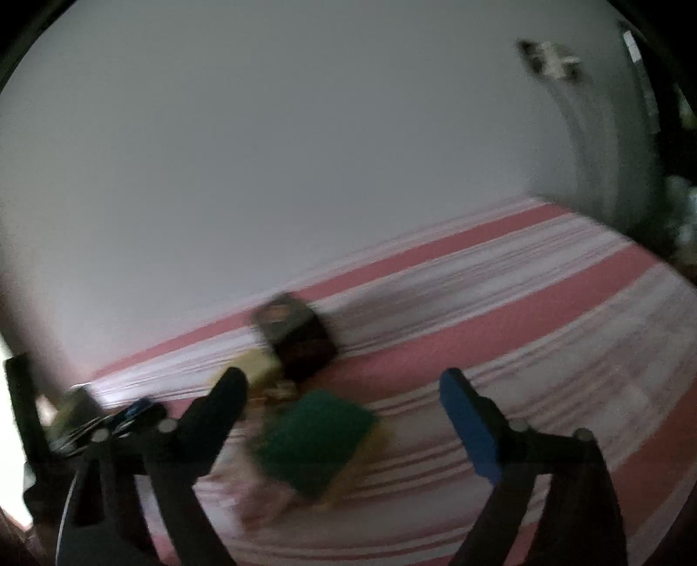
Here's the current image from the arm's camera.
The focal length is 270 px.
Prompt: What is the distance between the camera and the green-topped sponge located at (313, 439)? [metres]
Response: 0.144

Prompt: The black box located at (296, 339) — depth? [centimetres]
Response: 21.7

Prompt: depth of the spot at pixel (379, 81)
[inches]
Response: 11.3

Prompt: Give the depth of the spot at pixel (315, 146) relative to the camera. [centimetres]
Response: 33.2

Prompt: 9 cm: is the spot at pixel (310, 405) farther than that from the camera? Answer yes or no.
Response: yes

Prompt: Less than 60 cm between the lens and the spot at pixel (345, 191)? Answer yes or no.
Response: yes

